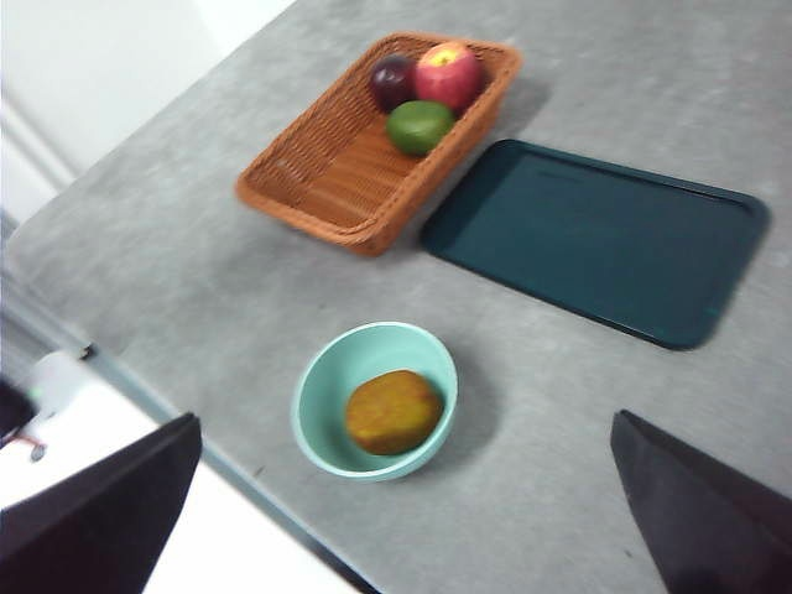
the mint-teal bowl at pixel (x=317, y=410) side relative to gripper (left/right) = left
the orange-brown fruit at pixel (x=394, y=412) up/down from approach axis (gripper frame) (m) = down 0.15
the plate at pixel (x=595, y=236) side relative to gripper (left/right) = right
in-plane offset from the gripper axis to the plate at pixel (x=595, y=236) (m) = right 0.17, down 0.06
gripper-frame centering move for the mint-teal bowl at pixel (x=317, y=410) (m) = left 0.07, down 0.16
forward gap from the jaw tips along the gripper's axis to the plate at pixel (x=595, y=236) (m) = 0.37
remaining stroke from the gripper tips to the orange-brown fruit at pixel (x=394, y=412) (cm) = 23
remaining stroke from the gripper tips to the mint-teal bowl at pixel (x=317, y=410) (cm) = 26
